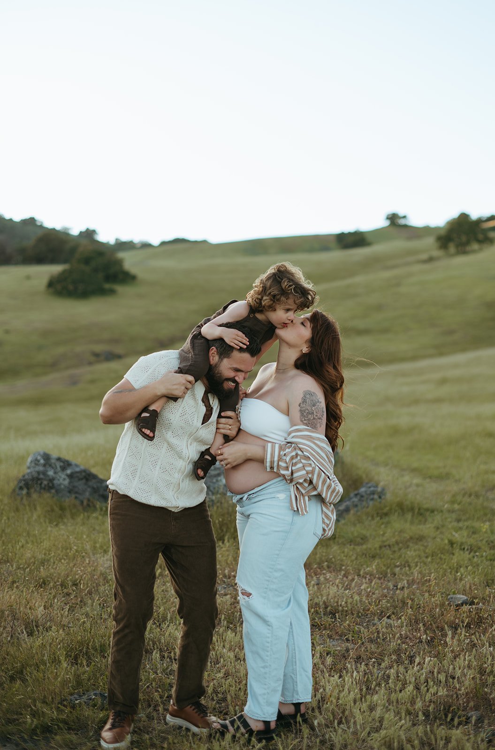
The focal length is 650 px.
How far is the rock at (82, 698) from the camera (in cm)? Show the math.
Opposite edges: (62, 701), (107, 696)
Actual size ≈ 30.3 cm
Apparent size = sqrt((107 - 62)^2 + (701 - 696)^2) = 45 px
Distance from the camera = focal length * actual size / apparent size = 650 * 30.3 / 45 = 437.7 cm
